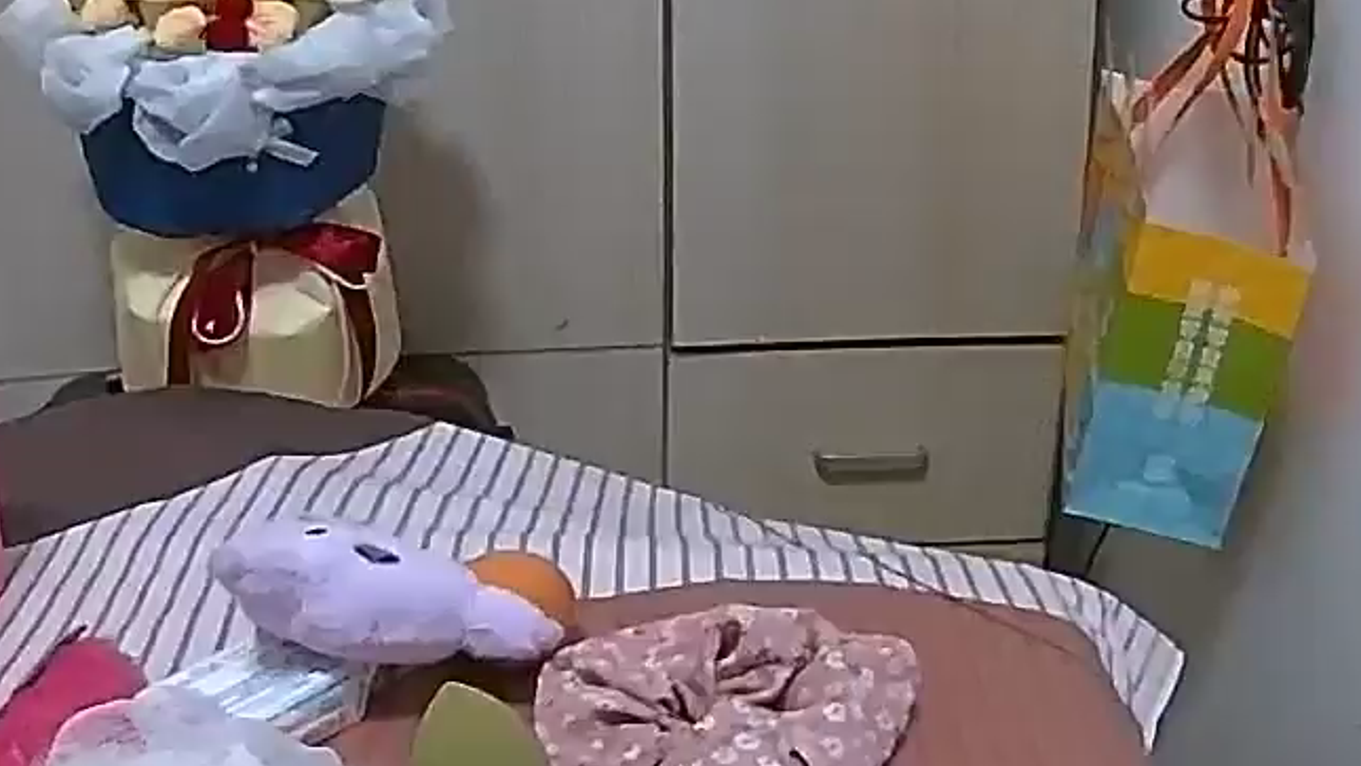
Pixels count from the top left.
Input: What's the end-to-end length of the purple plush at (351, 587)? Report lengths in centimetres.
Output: approximately 11.0 centimetres
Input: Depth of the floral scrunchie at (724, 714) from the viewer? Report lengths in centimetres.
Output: approximately 44.8 centimetres
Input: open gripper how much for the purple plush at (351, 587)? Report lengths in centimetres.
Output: approximately 4.2 centimetres
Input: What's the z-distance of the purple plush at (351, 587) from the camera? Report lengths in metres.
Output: approximately 0.477 metres
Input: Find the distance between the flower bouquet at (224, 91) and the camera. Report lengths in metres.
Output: approximately 0.880 metres
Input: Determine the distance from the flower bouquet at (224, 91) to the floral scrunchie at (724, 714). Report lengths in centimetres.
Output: approximately 59.5 centimetres
